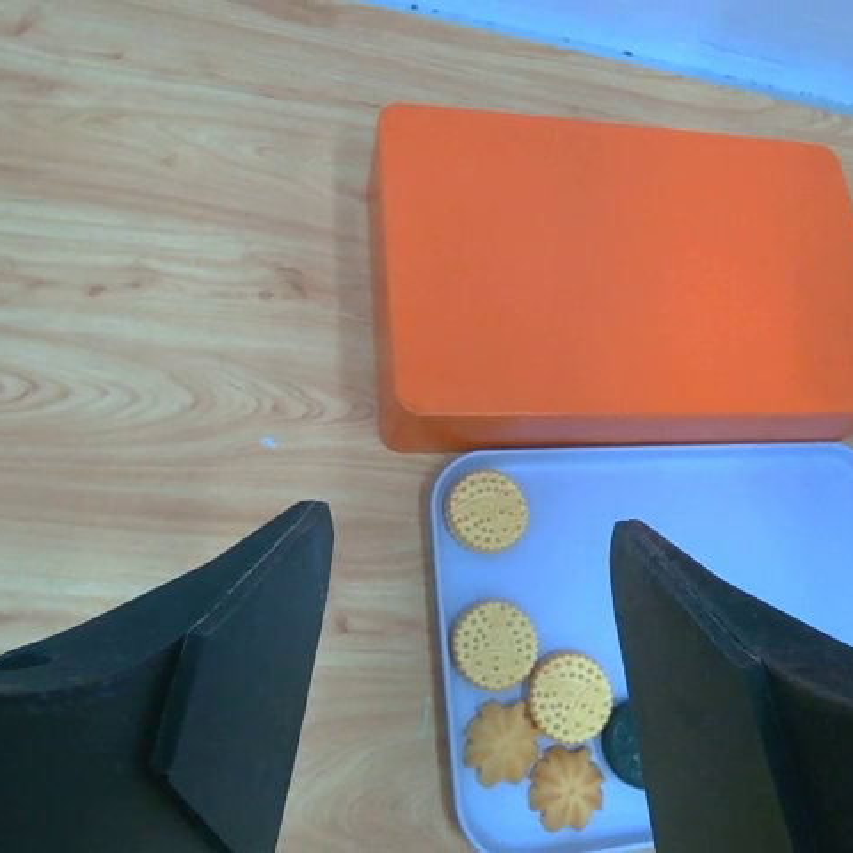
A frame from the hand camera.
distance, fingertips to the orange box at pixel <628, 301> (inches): 13
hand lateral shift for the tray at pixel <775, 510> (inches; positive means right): +8
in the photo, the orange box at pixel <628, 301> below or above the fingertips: above
